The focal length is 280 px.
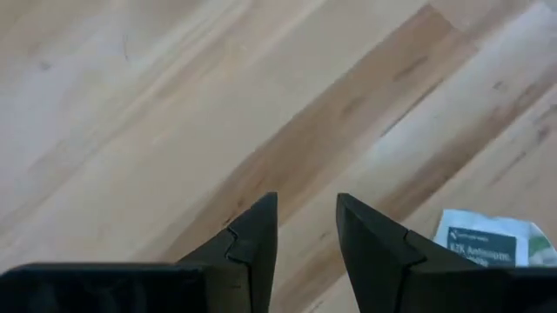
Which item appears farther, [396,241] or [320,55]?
[320,55]

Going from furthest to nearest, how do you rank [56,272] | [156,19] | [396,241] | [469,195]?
[156,19] > [469,195] > [396,241] > [56,272]

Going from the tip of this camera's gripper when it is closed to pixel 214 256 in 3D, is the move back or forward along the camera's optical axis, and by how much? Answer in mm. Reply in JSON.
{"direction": "back", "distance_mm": 50}

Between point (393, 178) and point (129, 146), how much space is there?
161 mm

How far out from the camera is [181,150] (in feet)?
0.565

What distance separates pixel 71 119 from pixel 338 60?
17.2 centimetres

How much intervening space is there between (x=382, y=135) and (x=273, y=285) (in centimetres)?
10.8

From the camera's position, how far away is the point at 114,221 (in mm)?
170

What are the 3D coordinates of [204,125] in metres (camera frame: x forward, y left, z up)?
(0.173, 0.047, 0.020)

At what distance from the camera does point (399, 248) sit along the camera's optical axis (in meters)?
0.064

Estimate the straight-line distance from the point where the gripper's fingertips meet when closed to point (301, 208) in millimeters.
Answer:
56

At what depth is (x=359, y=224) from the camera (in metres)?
0.079

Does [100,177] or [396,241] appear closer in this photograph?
[396,241]

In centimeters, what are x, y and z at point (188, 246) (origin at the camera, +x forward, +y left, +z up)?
(16.6, 5.4, -5.2)

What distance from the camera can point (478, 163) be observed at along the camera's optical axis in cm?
16.2

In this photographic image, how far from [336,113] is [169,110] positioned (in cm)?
10.3

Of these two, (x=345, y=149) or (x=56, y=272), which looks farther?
(x=345, y=149)

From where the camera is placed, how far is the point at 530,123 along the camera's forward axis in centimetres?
16.3

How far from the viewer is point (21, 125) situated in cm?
17.9

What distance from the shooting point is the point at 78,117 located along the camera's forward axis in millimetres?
178

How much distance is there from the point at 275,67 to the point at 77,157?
0.136 metres

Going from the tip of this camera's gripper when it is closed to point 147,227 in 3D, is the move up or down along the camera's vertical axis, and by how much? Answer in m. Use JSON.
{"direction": "down", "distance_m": 0.022}

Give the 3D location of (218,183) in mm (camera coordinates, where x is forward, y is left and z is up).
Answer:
(169, 37, -14)

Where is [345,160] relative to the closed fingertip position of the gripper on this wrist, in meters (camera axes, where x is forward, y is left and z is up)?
(0.057, -0.029, 0.018)

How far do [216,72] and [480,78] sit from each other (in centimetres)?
16.1

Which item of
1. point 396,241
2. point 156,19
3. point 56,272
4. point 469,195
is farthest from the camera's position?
point 156,19

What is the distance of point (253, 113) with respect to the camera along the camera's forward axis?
0.565ft
